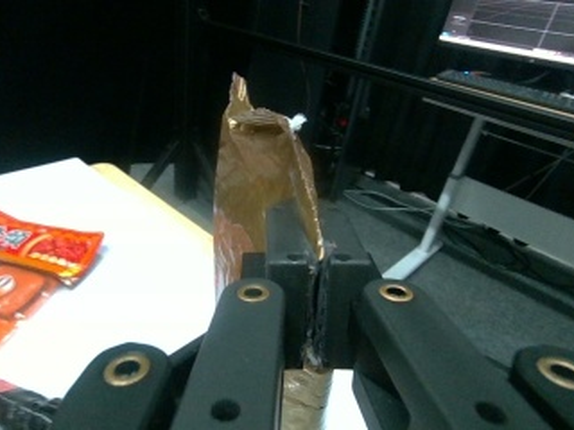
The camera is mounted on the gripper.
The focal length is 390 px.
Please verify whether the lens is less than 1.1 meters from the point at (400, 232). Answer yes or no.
no
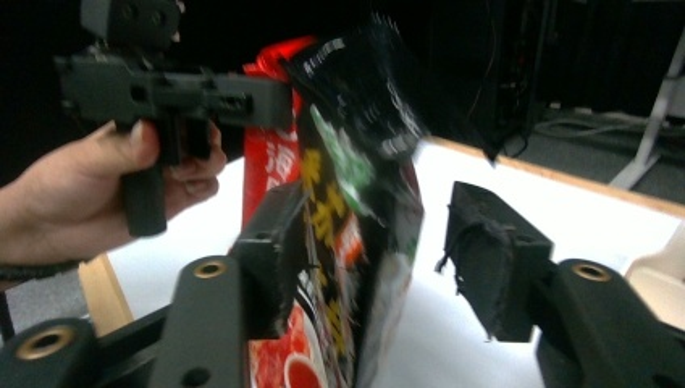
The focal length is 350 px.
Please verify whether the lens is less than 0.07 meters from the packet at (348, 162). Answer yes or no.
no
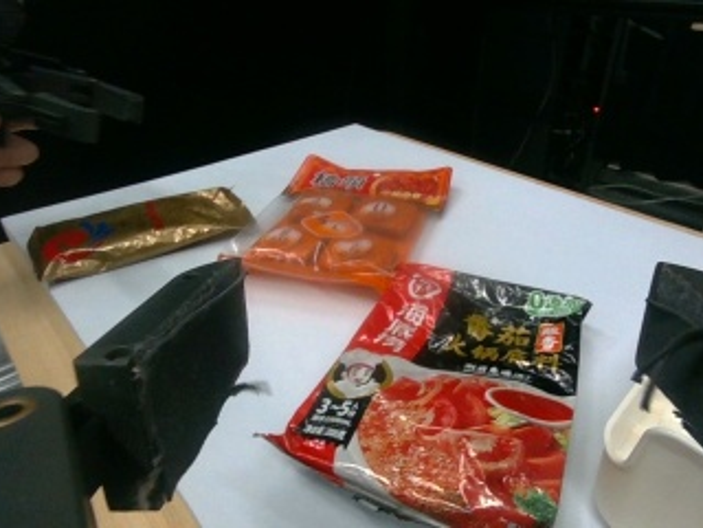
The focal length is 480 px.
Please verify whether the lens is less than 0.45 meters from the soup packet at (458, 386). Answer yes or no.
yes
